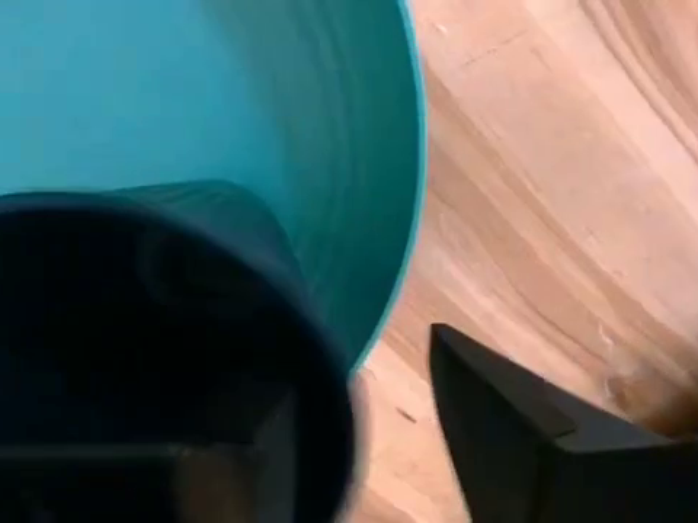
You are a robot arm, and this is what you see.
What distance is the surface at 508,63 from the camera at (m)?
0.157

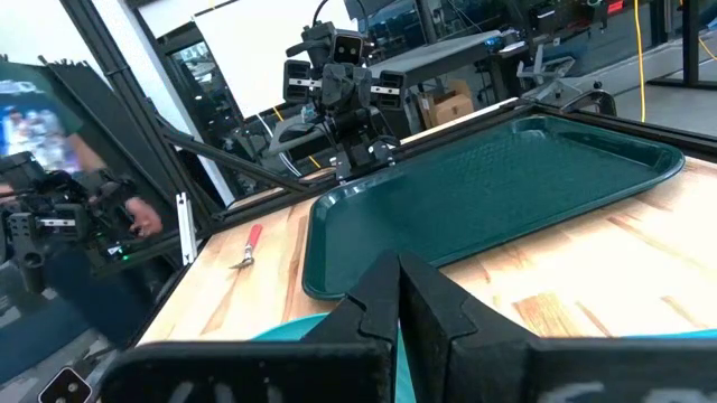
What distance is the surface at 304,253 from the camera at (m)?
0.550

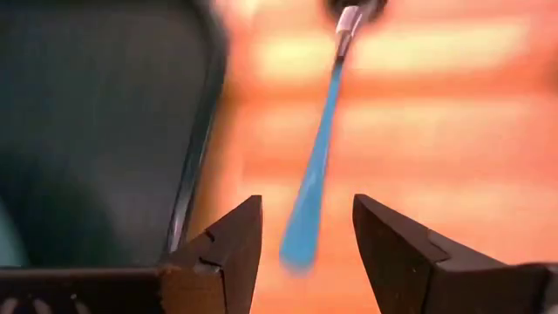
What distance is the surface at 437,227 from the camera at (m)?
0.140

